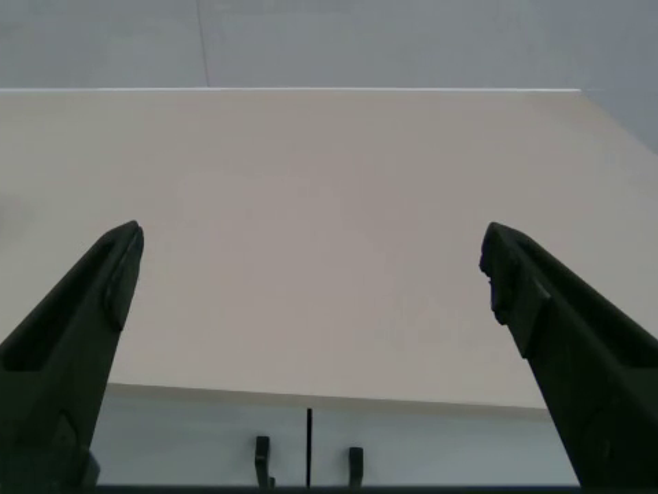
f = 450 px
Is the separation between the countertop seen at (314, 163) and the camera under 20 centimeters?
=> Nope.
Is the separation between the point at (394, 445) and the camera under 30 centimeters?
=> Nope.
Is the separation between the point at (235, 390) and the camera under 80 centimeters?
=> Yep.
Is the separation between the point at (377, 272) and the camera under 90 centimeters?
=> Yep.
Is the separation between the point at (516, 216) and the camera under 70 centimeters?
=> Yep.
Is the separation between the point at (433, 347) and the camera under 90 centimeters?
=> Yep.
